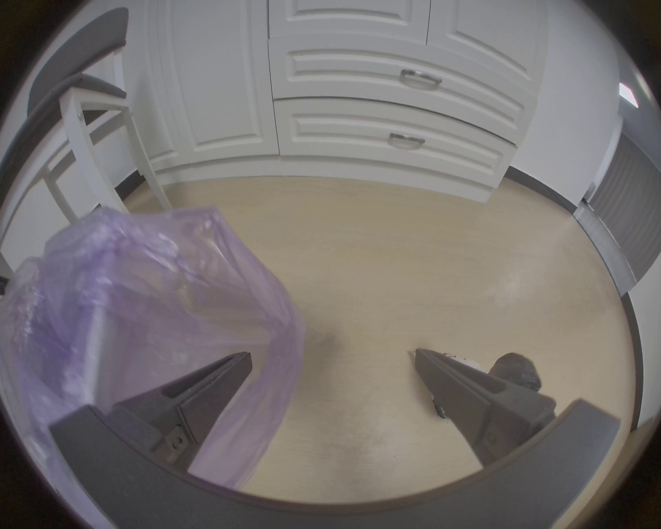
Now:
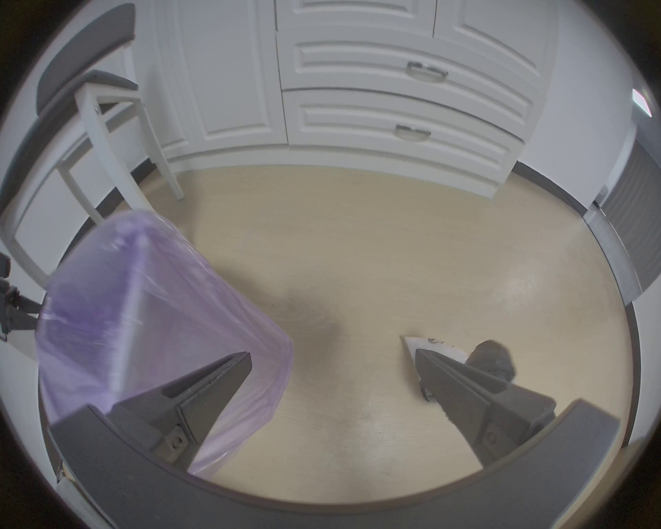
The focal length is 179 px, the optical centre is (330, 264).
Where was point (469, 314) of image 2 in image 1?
[476, 323]
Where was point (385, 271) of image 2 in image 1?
[388, 284]
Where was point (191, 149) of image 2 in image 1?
[180, 161]
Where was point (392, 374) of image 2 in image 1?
[403, 393]
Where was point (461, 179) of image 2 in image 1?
[454, 186]
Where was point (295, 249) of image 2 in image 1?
[290, 264]
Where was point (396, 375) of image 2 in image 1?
[407, 394]
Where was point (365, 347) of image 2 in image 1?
[373, 367]
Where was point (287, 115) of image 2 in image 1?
[279, 125]
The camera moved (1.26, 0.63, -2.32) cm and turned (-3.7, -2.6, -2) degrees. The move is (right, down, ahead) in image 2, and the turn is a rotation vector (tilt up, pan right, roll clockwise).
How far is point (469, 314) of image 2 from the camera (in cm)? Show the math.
Match in image 1: (476, 323)
Lens distortion: too large to triangulate
Depth by eye ≈ 29.5 cm
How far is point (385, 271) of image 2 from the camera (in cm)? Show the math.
Match in image 1: (388, 284)
Lens distortion: small
Without the rotation = (388, 284) rotated by (3.7, 2.6, 2) degrees = (396, 275)
Parallax in x = 396 - 385 = 11 px
Pixels from centre = 396 - 330 = 66 px
Depth = (focal length × move right - pixels from centre × move ahead) / parallax = (179 × 1.26 - 66 × (-2.32)) / 11 = (225.54 - (-153.12)) / 11 = 378.66 / 11 = 34.4 cm
